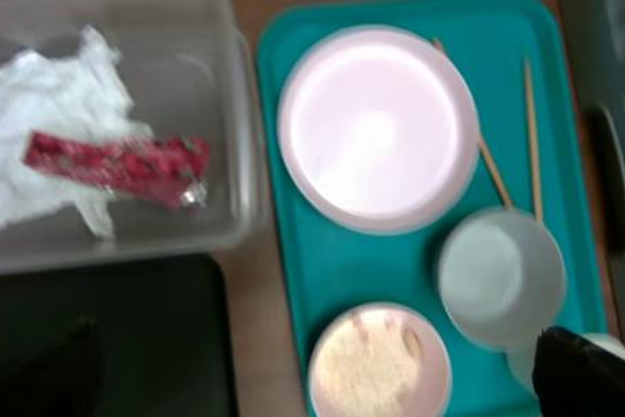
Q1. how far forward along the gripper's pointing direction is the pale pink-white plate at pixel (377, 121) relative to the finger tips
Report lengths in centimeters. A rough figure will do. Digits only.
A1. 34

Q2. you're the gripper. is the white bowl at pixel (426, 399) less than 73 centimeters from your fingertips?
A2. yes

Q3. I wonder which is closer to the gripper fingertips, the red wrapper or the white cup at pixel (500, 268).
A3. red wrapper

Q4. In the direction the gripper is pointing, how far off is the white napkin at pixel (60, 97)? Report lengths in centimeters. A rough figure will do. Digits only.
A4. 27

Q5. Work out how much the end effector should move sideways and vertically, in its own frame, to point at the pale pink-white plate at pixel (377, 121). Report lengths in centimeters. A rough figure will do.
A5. right by 5, down by 6

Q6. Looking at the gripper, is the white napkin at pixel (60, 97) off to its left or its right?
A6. left

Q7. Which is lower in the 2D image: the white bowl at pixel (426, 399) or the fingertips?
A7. the white bowl at pixel (426, 399)

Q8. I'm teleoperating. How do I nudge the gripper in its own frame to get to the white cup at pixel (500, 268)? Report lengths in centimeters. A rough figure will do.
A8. right by 17, down by 19, forward by 29

